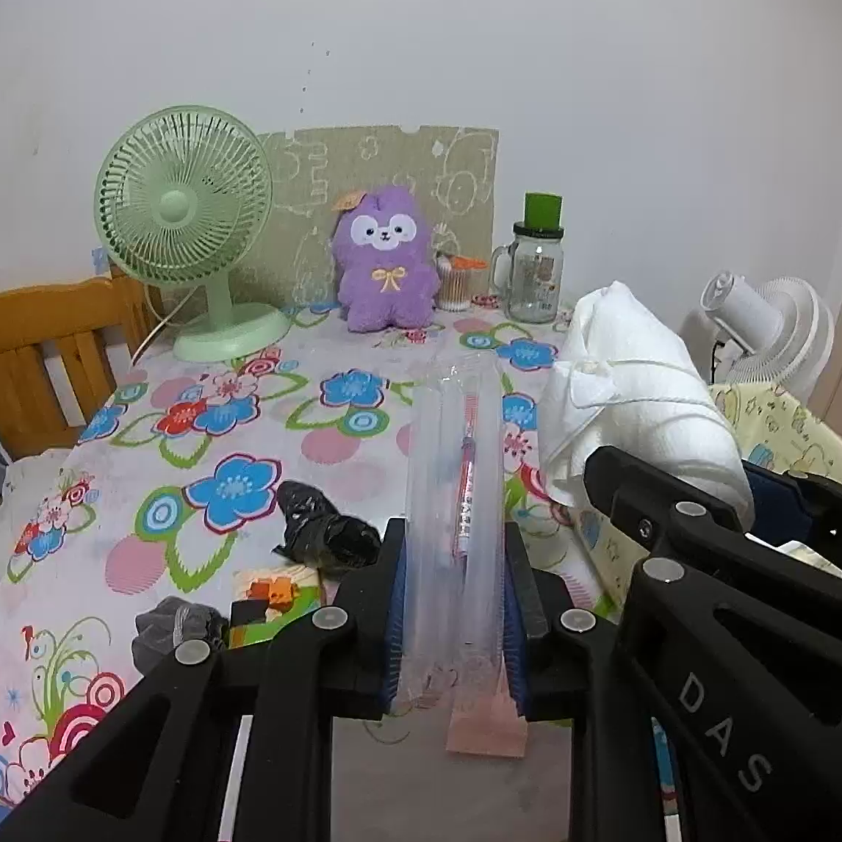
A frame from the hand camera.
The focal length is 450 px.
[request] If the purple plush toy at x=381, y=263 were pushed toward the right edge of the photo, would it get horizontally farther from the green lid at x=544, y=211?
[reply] no
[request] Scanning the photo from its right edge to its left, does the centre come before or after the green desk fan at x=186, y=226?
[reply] before
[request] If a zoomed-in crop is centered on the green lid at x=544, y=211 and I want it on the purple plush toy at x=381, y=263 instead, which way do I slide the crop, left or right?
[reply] left
